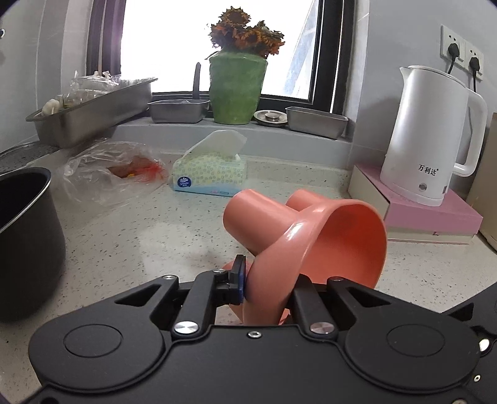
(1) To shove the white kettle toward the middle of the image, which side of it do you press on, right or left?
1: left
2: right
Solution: 2: right
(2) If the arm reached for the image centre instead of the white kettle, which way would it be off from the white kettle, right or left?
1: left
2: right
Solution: 1: left
